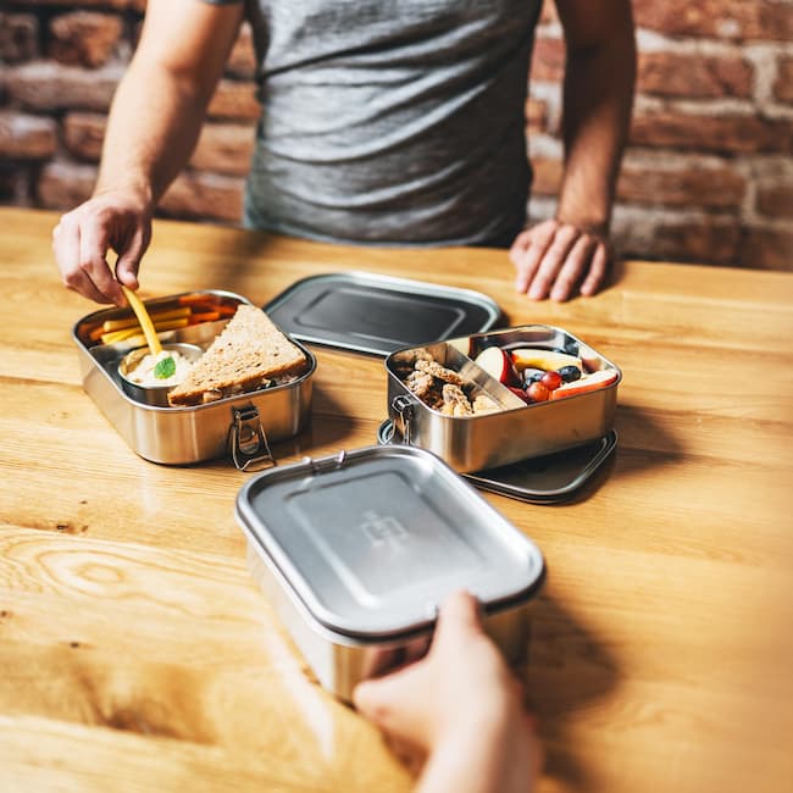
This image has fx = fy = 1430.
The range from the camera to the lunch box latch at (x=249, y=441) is 99 cm.
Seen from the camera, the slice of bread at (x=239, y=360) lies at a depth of 101 cm.
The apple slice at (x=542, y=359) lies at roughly 103 cm from the camera.
